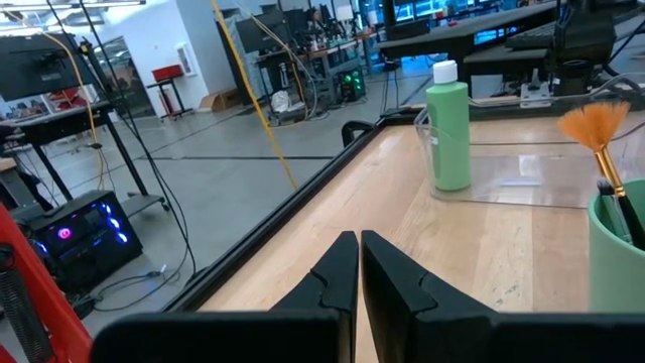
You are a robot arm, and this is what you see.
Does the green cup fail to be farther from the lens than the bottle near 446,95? yes
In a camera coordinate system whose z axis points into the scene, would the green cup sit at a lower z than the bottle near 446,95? yes
